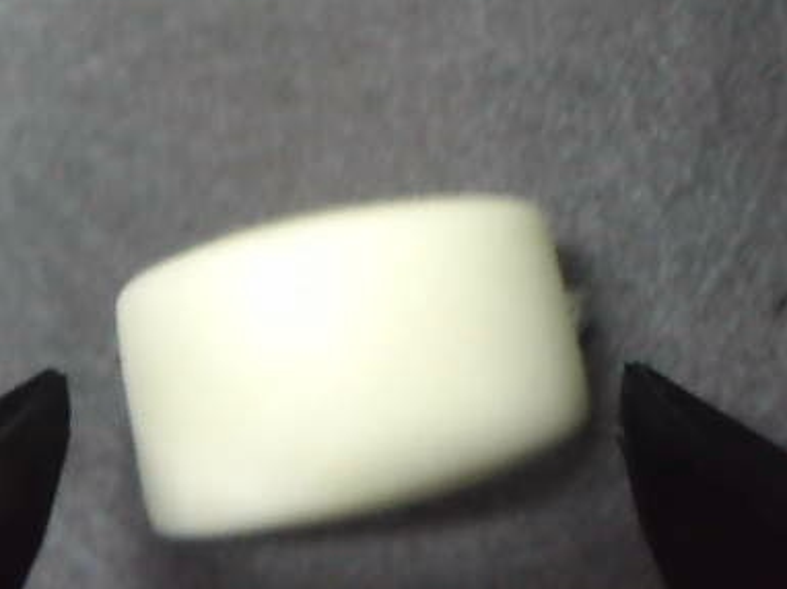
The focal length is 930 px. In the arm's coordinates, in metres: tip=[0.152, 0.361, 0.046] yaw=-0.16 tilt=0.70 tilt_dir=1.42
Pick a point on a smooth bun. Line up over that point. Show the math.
Smooth bun: pixel (353, 361)
Going straight down, the gripper lands at: (351, 399)
Error right in the picture ≈ 0.000 m
Error up in the picture ≈ 0.004 m
Picture right, in the arm's axes = (cos(yaw), sin(yaw)) = (cos(-0.16), sin(-0.16)) = (0.987, -0.159)
Picture up, in the arm's axes = (-sin(yaw), cos(yaw)) = (0.159, 0.987)
Move = error right * picture right + error up * picture up = 0.000 * (0.987, -0.159) + 0.004 * (0.159, 0.987) = (0.001, 0.004) m
Goal = tip + move = (0.152, 0.361) + (0.001, 0.004) = (0.153, 0.365) m
Distance to move = sqrt(0.001^2 + 0.004^2) = 0.004 m
Lined up to begin with (within 0.02 m)? 0.004 < 0.02, so yes
